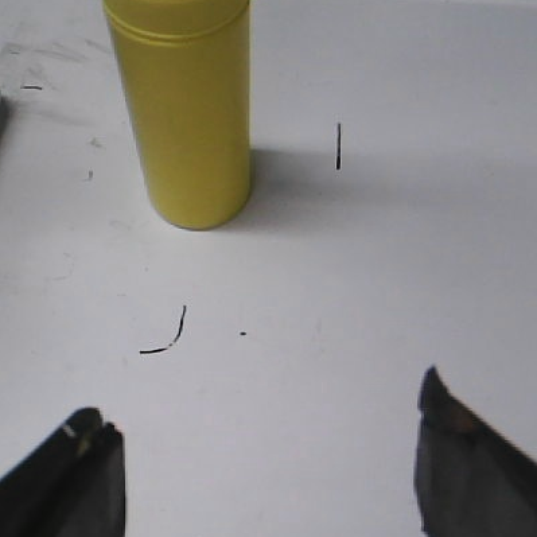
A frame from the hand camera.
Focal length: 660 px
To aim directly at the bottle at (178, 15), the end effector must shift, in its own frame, up.
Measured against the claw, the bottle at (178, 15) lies left.
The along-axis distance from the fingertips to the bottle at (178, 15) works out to 17.9 cm.
